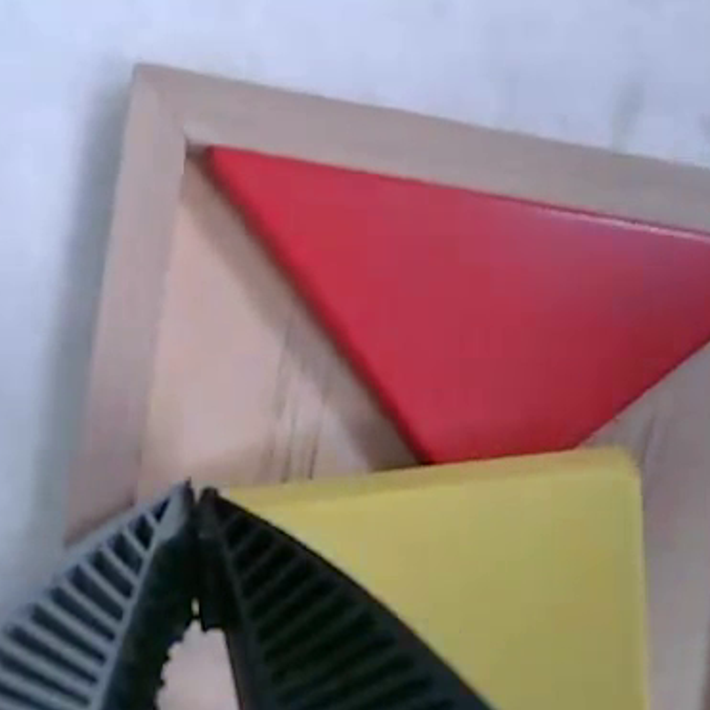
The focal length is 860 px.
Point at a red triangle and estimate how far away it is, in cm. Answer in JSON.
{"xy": [502, 324], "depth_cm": 13.4}
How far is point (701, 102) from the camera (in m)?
0.14
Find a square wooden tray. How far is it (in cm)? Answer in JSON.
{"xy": [221, 385], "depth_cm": 13.5}
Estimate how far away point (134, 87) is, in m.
0.13
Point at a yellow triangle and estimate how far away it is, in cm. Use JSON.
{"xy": [510, 563], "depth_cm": 12.4}
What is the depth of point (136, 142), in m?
0.13
